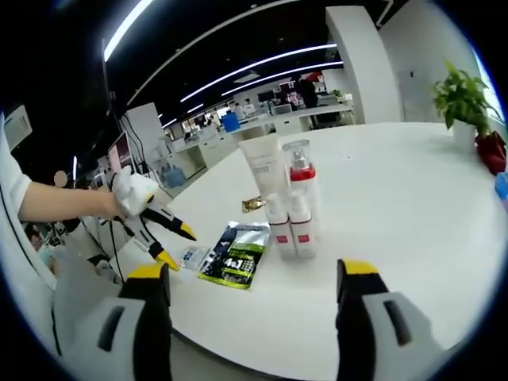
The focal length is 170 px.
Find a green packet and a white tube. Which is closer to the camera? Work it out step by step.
Green packet: at (230, 265), depth ≈ 26.9 cm
White tube: at (262, 151), depth ≈ 22.7 cm
Comparison: 22.7 < 26.9
Closer to the camera: white tube
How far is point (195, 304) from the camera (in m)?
0.211
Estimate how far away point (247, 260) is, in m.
0.269
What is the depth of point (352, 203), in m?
0.305
